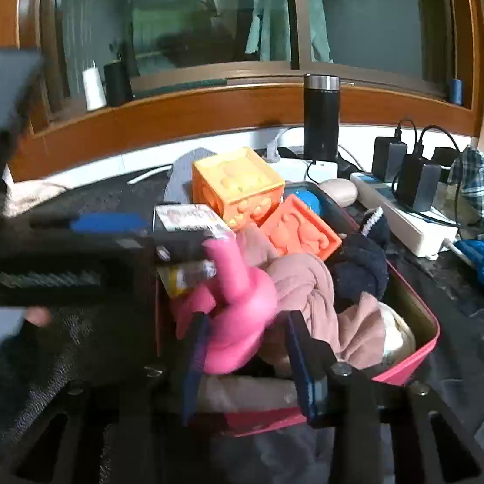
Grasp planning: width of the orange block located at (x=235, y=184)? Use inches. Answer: around 2.8 inches
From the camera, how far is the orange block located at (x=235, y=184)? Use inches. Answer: around 7.6 inches
